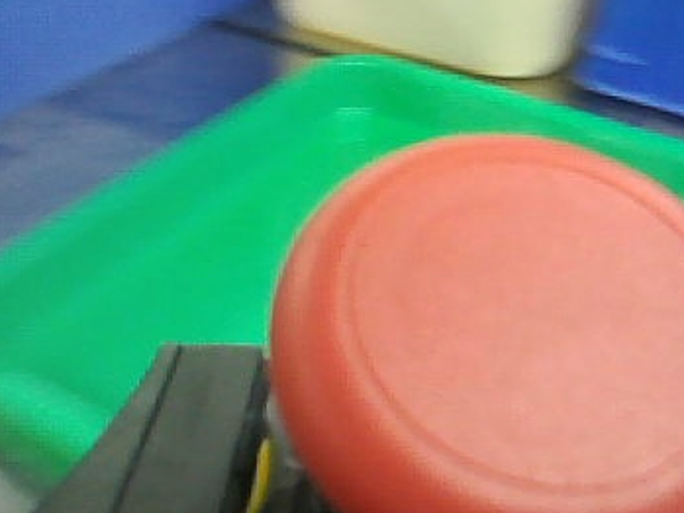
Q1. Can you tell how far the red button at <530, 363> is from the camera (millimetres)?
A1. Estimated at 80 mm.

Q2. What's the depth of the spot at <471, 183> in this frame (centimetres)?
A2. It's about 9.3 cm away.

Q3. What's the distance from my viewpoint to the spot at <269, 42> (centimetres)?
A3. Looks like 66.0 cm.

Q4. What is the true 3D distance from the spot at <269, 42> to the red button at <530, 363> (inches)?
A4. Looks like 23.8 in.

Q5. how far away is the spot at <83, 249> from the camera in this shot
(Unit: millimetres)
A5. I'd estimate 446 mm.

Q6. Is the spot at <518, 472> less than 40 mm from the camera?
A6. No

